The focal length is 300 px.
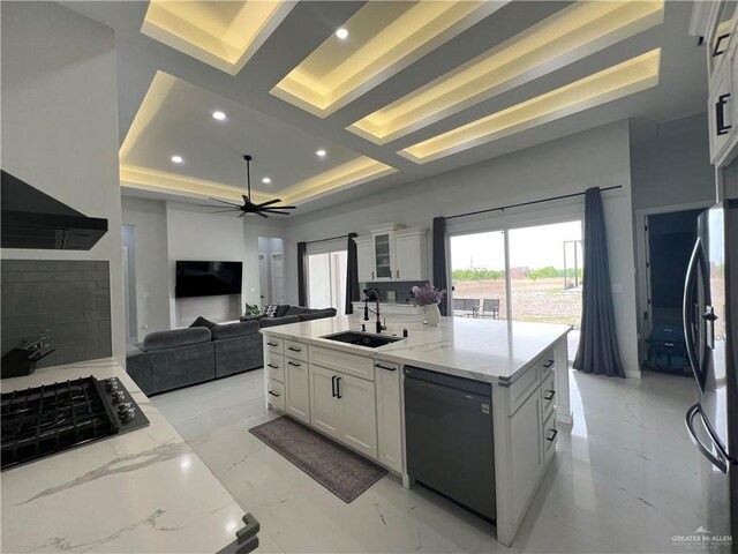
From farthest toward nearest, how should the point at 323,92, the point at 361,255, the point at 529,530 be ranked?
1. the point at 361,255
2. the point at 323,92
3. the point at 529,530

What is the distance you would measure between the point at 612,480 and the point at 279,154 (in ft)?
16.8

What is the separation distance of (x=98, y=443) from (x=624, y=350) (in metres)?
4.81

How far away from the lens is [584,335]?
387 centimetres

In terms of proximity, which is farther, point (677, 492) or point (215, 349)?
point (215, 349)

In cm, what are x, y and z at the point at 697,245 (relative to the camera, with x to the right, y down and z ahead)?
(166, -16, 153)

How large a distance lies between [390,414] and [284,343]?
1.28 metres

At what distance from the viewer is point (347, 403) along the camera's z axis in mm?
2223

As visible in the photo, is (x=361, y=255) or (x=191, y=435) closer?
(x=191, y=435)

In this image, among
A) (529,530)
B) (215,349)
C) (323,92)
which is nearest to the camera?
(529,530)

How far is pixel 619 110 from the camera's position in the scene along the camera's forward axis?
3.26 m

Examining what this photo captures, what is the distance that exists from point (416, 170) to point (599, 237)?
105 inches

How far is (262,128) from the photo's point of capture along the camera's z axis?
12.6 feet

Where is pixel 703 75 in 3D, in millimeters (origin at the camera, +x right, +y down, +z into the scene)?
(2996, -1799, 2703)

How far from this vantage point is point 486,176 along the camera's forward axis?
15.3 ft

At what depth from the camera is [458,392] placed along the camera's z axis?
1.61m

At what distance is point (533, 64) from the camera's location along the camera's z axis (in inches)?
108

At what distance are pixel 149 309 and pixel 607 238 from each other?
7921 millimetres

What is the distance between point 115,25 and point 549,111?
4087 millimetres

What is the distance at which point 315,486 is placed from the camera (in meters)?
1.98

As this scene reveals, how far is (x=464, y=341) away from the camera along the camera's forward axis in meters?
2.18

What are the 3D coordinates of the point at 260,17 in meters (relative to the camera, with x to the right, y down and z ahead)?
(-0.82, -1.96, 2.28)

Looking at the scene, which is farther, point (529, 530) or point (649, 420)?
point (649, 420)
